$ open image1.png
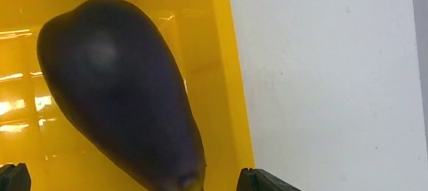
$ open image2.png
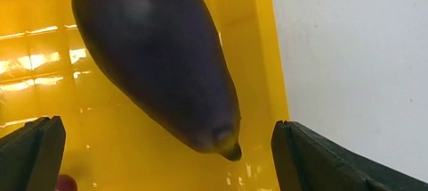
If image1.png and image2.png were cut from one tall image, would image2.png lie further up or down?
down
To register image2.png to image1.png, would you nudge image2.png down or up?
down
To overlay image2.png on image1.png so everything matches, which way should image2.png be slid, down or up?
down
